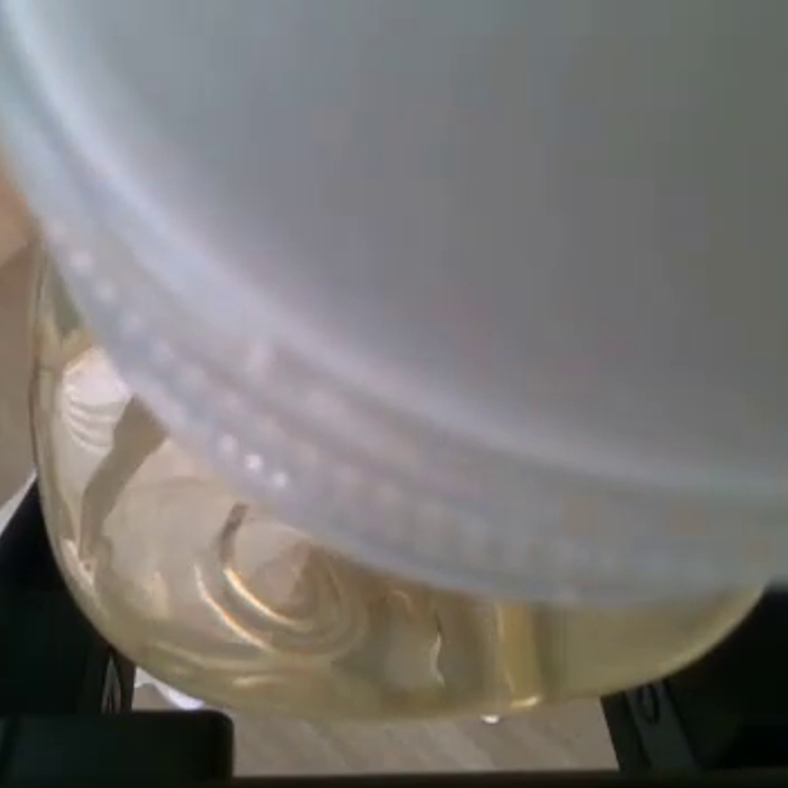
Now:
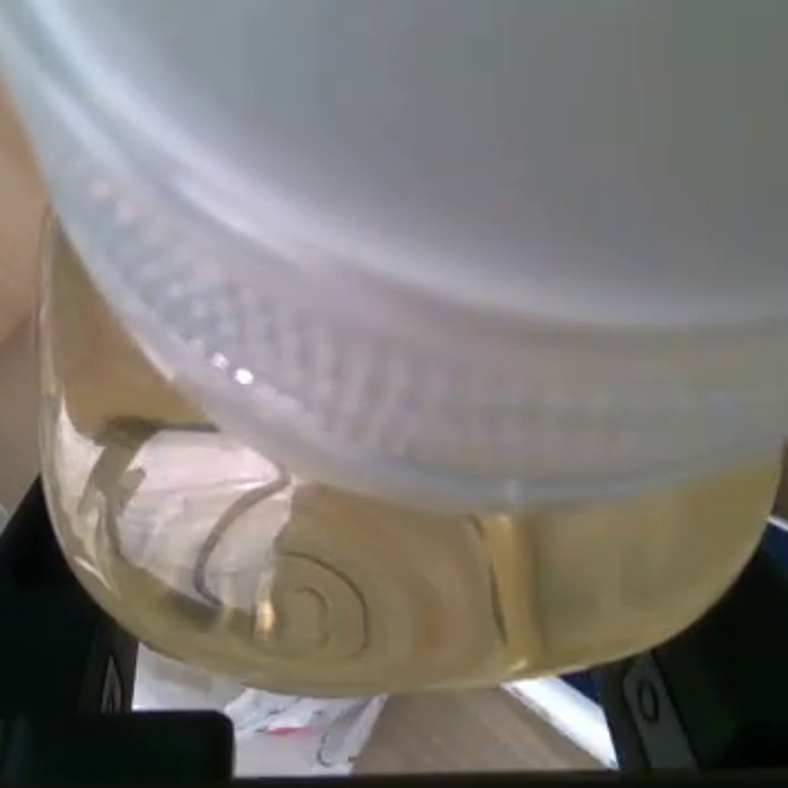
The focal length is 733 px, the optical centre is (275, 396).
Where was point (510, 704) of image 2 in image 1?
hidden
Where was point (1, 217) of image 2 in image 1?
out of view
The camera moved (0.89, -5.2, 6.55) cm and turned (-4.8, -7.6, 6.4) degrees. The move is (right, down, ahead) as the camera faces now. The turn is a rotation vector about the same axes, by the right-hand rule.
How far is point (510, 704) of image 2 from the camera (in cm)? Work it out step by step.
In image 1: hidden, so can't triangulate
Depth by eye ≈ 32.6 cm
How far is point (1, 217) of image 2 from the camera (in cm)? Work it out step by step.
In image 1: out of view, so can't triangulate
Depth by eye ≈ 68.0 cm
